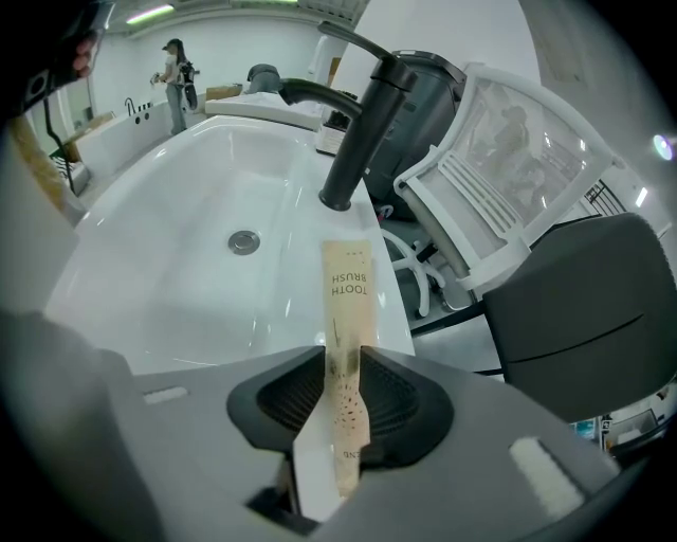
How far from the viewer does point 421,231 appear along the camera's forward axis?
1145 millimetres

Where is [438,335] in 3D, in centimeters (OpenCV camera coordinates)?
(55.4, 37.8, 78.2)

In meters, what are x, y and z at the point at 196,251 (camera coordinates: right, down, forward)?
(-0.256, -0.030, 0.226)

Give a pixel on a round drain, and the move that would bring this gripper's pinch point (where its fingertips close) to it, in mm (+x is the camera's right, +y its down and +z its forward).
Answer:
[244,241], offset (-170, -102, 161)

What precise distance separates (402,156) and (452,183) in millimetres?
453

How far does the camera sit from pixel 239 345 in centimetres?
19.1

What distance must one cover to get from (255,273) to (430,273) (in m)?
0.87

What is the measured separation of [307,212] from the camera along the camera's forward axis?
0.628ft

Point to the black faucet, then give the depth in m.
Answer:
[353, 138], 0.137 m

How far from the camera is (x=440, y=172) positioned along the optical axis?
450 millimetres

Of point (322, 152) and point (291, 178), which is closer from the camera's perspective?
point (322, 152)

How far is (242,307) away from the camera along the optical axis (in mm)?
217

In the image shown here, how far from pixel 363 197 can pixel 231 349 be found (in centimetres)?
30.0

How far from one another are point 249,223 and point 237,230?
0.087ft

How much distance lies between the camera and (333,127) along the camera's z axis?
25.4 centimetres

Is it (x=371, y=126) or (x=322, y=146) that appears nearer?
(x=371, y=126)

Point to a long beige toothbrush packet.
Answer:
(347, 285)

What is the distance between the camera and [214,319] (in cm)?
19.5

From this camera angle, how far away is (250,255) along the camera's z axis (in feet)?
0.85
